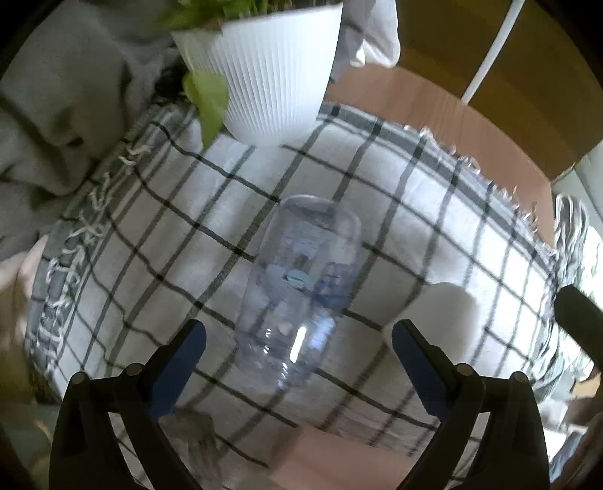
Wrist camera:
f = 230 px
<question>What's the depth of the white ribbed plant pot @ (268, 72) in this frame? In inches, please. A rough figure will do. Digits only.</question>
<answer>5</answer>
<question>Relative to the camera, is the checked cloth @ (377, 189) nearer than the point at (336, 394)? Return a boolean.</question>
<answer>False</answer>
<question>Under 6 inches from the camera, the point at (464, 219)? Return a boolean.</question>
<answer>False</answer>
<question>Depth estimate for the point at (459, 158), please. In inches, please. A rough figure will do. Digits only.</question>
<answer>9</answer>
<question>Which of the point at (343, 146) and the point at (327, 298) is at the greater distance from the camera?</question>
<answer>point at (343, 146)</answer>
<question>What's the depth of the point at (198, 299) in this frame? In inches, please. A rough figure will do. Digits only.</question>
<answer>8</answer>
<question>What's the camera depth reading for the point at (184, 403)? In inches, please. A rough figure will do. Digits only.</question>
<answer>7</answer>
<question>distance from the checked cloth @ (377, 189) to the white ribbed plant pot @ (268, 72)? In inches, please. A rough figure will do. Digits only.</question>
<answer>6</answer>
